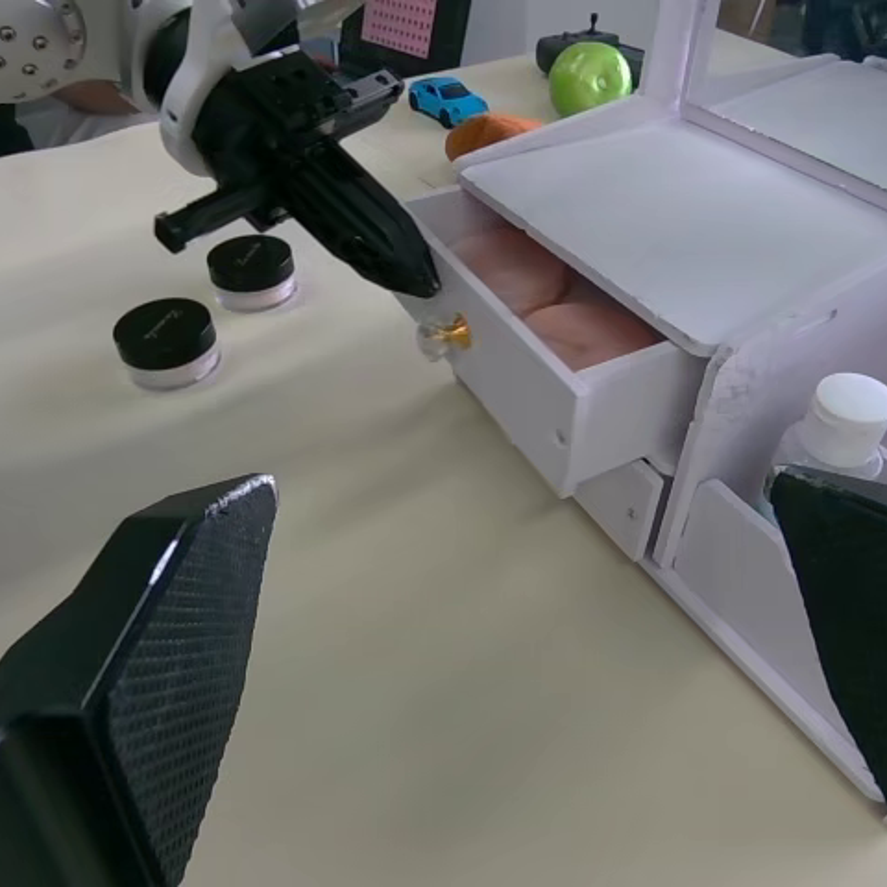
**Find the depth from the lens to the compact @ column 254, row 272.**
17.4 in

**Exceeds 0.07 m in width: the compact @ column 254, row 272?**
no

